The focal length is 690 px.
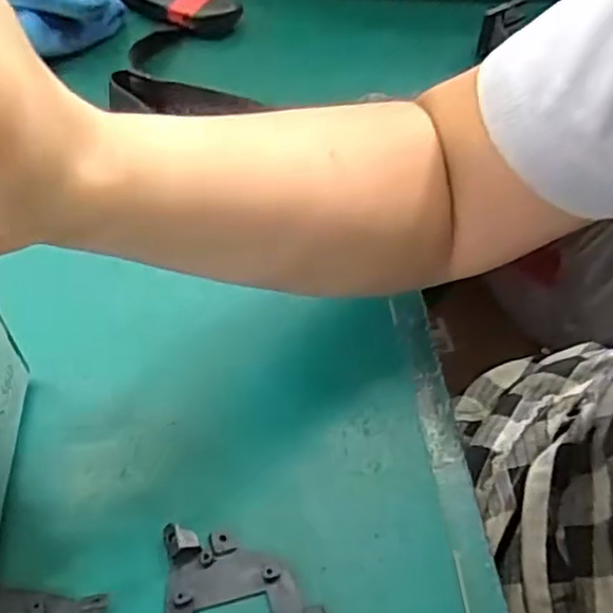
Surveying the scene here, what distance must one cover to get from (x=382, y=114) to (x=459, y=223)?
6.0 cm

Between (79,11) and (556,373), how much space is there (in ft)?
1.403

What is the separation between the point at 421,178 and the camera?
11.73 inches

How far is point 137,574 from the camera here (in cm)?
29.9

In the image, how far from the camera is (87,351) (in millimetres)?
355

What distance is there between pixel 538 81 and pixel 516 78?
1.1cm

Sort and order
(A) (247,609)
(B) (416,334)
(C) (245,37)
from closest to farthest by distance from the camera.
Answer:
(A) (247,609) → (B) (416,334) → (C) (245,37)

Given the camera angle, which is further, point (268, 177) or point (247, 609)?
point (247, 609)

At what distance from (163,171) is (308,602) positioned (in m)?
0.197

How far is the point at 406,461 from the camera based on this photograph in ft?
1.120

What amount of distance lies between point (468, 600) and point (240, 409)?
0.142m

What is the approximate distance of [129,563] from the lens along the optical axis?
0.302 meters

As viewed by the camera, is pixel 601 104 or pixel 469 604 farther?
pixel 469 604

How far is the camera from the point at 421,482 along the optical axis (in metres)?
0.336

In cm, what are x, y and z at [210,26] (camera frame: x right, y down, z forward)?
(-7.4, -20.9, 53.5)

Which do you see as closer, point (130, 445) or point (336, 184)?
point (336, 184)

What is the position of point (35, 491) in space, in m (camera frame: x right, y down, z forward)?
(-0.132, 0.090, 0.315)

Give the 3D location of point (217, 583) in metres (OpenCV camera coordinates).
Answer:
(-0.040, 0.125, 0.295)

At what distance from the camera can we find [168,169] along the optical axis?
21.3cm

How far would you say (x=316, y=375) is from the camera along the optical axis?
0.369 meters

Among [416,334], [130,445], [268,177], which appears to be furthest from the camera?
[416,334]

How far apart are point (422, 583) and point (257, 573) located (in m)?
0.076

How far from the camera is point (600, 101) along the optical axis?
27.1cm
